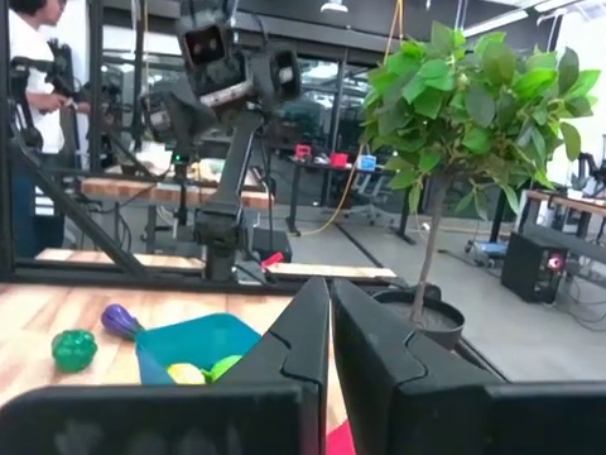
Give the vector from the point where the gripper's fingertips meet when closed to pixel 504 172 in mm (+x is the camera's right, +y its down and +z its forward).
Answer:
(196, -74, 310)

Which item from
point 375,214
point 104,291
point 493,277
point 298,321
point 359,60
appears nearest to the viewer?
point 298,321

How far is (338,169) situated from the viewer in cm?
441.2

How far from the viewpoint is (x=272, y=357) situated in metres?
0.066

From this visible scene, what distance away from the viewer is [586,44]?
413.6 centimetres

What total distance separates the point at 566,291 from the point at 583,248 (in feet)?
1.659

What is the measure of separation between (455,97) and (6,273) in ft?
2.378

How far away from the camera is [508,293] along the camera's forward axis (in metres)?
3.290

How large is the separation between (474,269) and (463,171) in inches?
144.60

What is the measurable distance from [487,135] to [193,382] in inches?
15.33

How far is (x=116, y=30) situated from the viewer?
143.16 inches

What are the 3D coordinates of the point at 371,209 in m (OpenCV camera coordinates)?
(0.853, -0.228, 5.136)

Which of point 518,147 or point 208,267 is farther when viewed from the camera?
point 208,267

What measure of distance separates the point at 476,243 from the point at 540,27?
2330 mm

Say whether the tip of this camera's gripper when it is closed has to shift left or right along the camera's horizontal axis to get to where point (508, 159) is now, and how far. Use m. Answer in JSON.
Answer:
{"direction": "right", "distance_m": 0.197}

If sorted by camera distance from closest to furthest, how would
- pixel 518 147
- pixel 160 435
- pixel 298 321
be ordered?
pixel 160 435, pixel 298 321, pixel 518 147

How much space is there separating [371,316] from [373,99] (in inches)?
15.31

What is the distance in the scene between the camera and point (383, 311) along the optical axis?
8.5 cm

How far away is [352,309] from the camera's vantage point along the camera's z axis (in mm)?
87

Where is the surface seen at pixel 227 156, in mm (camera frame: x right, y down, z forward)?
(-127, -120, 694)

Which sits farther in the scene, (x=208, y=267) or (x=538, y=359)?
(x=538, y=359)

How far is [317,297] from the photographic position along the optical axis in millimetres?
93

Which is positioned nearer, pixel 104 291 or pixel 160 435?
pixel 160 435

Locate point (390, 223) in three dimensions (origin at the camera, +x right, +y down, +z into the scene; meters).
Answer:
(1.098, -0.056, 5.177)

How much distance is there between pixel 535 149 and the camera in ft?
1.280

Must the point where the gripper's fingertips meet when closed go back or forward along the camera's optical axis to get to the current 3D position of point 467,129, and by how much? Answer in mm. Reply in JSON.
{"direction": "forward", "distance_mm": 287}

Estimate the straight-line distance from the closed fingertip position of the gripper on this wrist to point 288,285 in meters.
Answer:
0.684
